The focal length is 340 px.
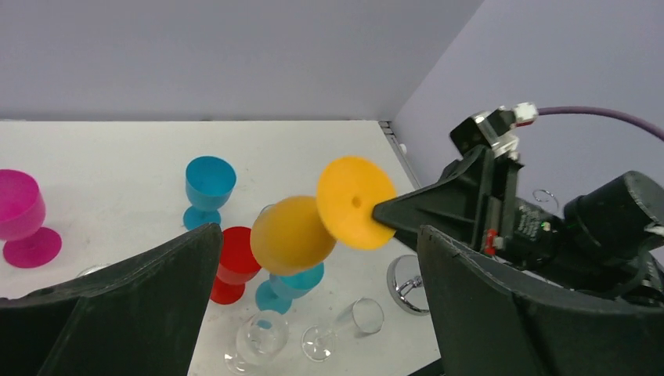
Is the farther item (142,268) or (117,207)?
(117,207)

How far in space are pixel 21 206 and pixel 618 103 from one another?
3.353ft

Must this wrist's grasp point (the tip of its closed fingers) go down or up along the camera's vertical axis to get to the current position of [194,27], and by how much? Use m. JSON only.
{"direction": "up", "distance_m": 0.327}

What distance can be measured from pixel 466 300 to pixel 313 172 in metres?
0.809

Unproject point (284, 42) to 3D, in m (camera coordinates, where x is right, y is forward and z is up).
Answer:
(-0.100, 0.739, 0.327)

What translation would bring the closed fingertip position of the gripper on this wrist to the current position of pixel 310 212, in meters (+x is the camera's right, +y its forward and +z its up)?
(-0.013, 0.161, -0.002)

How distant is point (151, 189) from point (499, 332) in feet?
2.430

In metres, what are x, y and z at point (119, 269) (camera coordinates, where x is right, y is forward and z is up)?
(-0.057, 0.091, -0.021)

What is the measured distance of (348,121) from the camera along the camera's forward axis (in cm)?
106.4

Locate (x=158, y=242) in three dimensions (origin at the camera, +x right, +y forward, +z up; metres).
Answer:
(-0.328, 0.645, -0.096)

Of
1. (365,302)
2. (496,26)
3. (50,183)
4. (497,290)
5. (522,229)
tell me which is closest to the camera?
(497,290)

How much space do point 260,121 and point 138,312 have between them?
88.5 cm

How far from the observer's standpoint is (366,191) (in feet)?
0.862

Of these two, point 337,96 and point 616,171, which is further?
point 337,96

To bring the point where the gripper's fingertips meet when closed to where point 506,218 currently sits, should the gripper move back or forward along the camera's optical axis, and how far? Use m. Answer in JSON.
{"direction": "forward", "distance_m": 0.109}

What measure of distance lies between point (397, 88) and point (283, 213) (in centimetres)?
82.3

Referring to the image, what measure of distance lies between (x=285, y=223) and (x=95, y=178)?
0.548 metres

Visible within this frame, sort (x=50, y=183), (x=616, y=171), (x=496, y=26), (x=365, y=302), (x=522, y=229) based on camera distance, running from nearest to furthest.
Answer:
(x=522, y=229) < (x=365, y=302) < (x=50, y=183) < (x=616, y=171) < (x=496, y=26)

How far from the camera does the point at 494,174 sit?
0.284m

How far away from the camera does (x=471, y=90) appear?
0.916m

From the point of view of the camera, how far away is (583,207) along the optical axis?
267 millimetres

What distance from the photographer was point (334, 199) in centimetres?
24.7

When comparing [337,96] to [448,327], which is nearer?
[448,327]

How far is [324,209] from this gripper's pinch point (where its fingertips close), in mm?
91

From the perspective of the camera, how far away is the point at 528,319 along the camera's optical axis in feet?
0.213

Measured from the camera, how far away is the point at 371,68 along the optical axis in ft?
2.998

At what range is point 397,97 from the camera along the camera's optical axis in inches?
42.28
